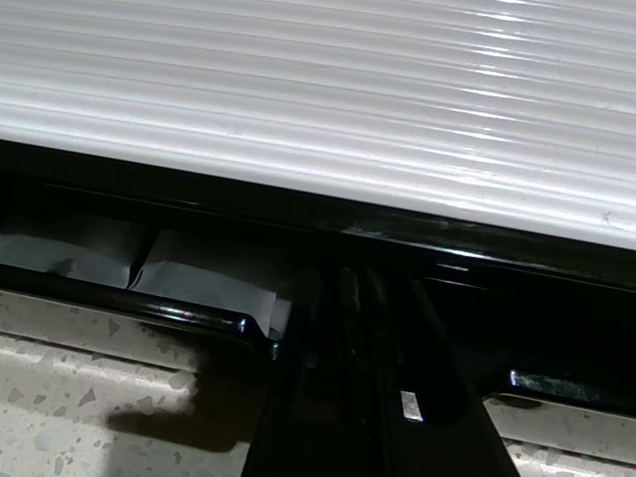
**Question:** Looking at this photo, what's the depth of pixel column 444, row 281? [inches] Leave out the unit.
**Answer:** 4.0

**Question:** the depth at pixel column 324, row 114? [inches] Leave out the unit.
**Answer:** 4.4

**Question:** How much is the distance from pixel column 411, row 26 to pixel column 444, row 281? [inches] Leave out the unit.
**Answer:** 2.2

